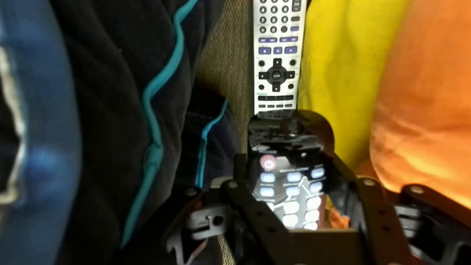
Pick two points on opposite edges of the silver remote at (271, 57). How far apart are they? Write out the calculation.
Real size ≈ 4.8 cm
Endpoints: (253, 57), (301, 57)
Size in the image = 301 − 253 = 48 px
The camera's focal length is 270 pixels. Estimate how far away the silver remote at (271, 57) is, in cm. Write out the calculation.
Distance = focal length × real size ÷ size in the image = 270 × 4.8 ÷ 48 = 27.0 cm
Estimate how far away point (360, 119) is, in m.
0.23
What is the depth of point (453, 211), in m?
0.10
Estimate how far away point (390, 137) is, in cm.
15.9
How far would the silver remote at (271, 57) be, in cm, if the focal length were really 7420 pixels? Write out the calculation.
Distance = focal length × real size ÷ size in the image = 7420 × 4.8 ÷ 48 = 742.0 cm
